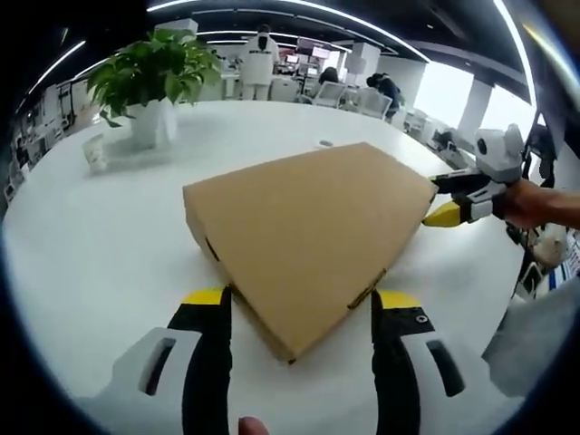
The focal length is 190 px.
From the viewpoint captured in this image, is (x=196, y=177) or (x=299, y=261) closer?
(x=299, y=261)

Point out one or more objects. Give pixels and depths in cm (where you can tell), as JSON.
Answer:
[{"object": "potted plant", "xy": [149, 82]}, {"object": "closed brown cardboard shoe box", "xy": [308, 236], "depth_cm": 13.0}, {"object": "white table", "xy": [100, 263]}]

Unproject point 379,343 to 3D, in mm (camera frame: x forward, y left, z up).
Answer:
(64, -35, -58)

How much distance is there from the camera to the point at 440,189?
240 millimetres

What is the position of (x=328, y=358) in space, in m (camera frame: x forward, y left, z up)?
(0.138, -0.028, -0.138)

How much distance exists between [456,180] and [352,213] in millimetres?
209

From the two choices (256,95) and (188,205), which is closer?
(188,205)

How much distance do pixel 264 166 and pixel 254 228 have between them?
0.08m

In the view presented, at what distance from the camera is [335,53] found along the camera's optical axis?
4.71 meters

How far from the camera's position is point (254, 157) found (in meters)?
0.39

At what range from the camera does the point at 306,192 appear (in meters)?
0.17

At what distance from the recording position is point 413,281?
0.22m

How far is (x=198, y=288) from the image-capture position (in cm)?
16.8

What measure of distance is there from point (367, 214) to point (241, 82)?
2.84 meters

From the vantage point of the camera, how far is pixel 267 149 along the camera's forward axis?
0.42 m

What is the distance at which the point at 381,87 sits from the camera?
2401mm

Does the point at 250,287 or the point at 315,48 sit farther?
the point at 315,48

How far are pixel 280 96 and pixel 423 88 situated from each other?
14.525 feet
